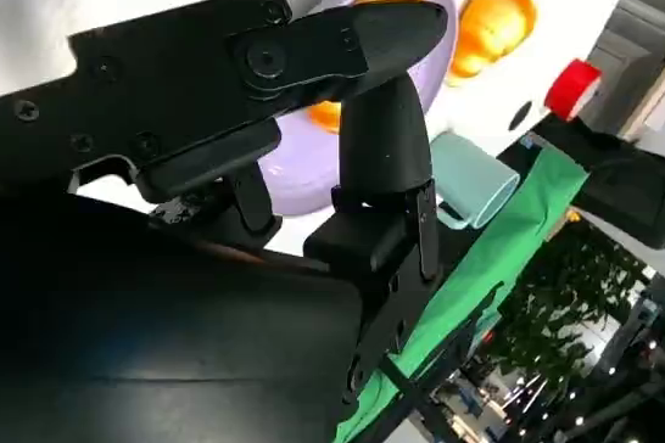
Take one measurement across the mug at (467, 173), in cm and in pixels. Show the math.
Physical size ≈ 7.2 cm
Edge pixels: (447, 203), (483, 151)
Size in pixels = √((483 − 447)² + (203 − 151)²) = 63 px
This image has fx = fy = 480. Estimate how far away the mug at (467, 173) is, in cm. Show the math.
Distance = focal length × physical size ÷ size in pixels = 480 × 7.2 ÷ 63 = 54.9 cm
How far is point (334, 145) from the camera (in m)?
0.38
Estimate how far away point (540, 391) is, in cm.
440.9
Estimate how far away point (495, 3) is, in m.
0.39
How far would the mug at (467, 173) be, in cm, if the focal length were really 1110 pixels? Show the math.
Distance = focal length × physical size ÷ size in pixels = 1110 × 7.2 ÷ 63 = 126.9 cm
